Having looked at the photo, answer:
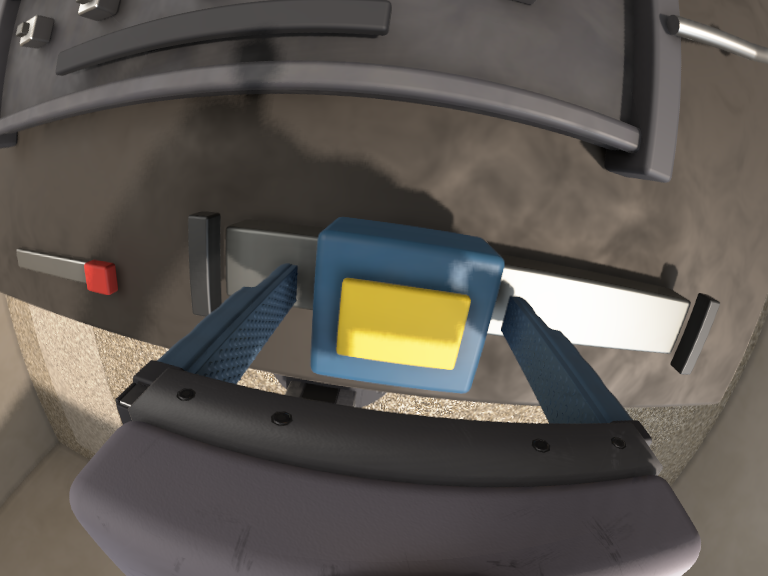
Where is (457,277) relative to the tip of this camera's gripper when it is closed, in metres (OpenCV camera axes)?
(0.023, -0.011, -0.049)

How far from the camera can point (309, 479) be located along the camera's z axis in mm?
54

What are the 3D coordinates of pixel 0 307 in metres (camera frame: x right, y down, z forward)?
(-2.387, 0.121, 1.211)

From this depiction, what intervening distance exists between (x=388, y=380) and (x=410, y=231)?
7.9 centimetres

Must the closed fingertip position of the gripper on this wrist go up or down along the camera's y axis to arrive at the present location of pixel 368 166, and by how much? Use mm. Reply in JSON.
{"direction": "up", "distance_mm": 87}

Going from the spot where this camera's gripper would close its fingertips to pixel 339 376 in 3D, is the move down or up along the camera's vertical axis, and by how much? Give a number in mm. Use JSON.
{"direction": "down", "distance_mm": 41}

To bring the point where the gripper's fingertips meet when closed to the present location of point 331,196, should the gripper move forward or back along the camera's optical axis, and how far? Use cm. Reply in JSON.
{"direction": "forward", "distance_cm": 2.1}

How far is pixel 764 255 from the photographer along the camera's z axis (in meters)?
0.214

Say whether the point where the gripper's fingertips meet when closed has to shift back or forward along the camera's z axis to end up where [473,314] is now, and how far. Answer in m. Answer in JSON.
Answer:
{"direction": "back", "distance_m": 0.043}

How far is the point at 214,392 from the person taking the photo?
0.072m

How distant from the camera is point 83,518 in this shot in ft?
0.113

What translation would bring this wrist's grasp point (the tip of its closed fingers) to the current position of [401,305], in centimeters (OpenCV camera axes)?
(-0.3, 0.2, -4.9)

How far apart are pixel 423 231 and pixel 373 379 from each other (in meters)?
0.084

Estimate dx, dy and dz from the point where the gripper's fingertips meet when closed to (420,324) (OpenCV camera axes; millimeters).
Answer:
(6, 11, -46)

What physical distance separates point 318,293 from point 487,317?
8.3 centimetres

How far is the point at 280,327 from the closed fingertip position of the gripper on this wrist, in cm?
11.2

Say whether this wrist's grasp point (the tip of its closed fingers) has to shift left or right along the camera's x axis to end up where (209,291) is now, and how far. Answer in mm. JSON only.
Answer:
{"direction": "left", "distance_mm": 123}

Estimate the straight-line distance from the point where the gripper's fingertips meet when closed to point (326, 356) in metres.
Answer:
0.059

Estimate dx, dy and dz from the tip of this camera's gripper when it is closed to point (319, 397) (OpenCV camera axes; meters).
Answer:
(-0.206, 0.324, 0.795)

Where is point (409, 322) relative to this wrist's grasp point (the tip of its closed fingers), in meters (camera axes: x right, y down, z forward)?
(0.001, 0.010, -0.046)
